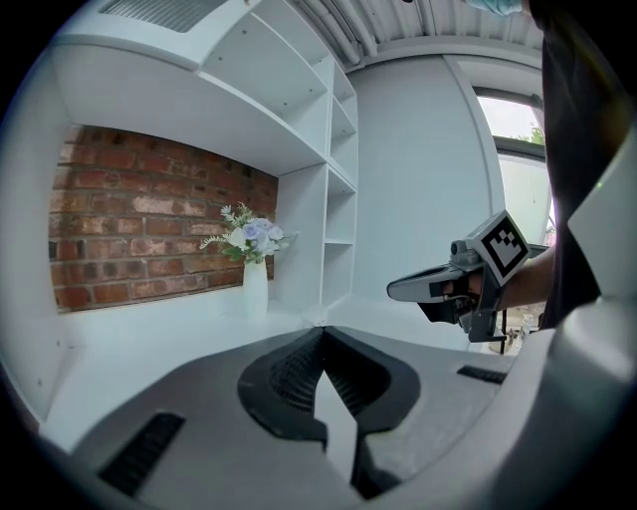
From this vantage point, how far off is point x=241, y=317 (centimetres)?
42.5 cm

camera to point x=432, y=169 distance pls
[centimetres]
61.2 cm

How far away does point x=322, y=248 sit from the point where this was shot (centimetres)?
47.1 cm

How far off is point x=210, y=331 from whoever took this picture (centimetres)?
32.6 cm

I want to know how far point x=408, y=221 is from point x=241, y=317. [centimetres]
80.9 cm

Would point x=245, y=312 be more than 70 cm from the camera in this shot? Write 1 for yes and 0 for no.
0

